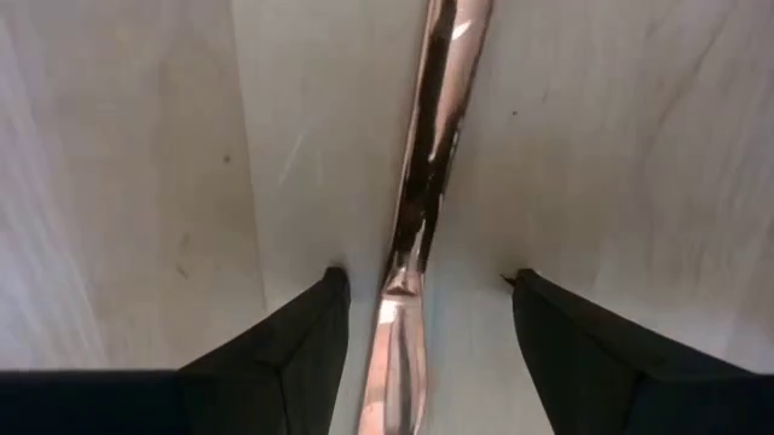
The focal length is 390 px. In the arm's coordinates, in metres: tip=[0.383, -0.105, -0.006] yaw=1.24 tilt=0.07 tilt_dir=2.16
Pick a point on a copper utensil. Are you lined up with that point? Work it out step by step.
Copper utensil: at (422, 207)
Going straight down, the gripper lands at: (426, 281)
Gap right in the image ≈ -0.001 m
Gap up in the image ≈ 0.023 m
Image right, in the arm's axes = (cos(yaw), sin(yaw)) = (cos(1.24), sin(1.24)) = (0.325, 0.946)
Image up, in the arm's axes = (-sin(yaw), cos(yaw)) = (-0.946, 0.325)
Move = gap right × image right + gap up × image up = -0.001 × (0.325, 0.946) + 0.023 × (-0.946, 0.325) = (-0.022, 0.007) m
Goal = tip + move = (0.383, -0.105) + (-0.022, 0.007) = (0.361, -0.098) m
Length of the move = √((-0.022)² + 0.007²) = 0.023 m
Lined up (within 0.02 m)? 0.023 ≥ 0.02, so no
